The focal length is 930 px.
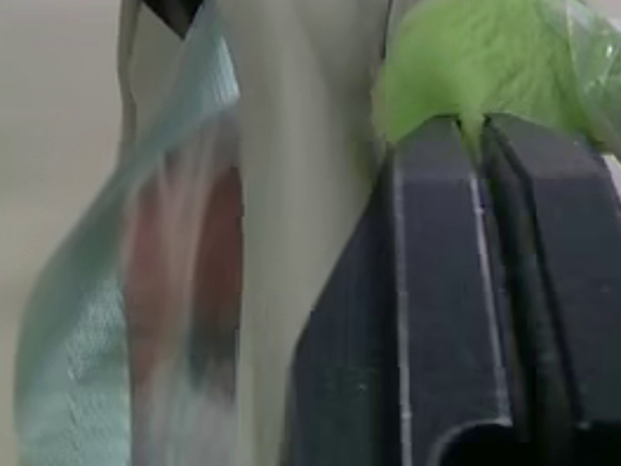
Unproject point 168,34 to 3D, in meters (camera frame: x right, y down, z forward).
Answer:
(-0.024, -0.034, 0.158)

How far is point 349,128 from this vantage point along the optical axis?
0.369 feet

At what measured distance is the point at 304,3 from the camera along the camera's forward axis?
0.121m

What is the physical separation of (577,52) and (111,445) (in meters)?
0.113

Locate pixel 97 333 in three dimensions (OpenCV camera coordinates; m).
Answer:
(-0.038, 0.018, 0.175)

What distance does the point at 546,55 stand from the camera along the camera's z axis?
10.2cm

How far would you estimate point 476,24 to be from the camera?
0.342 feet

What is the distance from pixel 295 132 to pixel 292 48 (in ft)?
0.042

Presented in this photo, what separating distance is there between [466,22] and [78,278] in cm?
9.8

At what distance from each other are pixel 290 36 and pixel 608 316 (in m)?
0.066

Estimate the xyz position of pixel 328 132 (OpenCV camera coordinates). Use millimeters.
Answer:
(2, -12, 111)

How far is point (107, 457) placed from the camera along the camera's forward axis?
17.5cm

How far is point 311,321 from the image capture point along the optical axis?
6.7 centimetres

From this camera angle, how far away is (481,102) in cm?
9.9

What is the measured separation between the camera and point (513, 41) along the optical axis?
0.339 feet

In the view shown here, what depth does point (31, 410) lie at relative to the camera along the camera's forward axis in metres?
0.184

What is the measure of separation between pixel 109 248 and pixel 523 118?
90 mm

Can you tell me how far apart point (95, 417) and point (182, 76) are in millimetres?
70
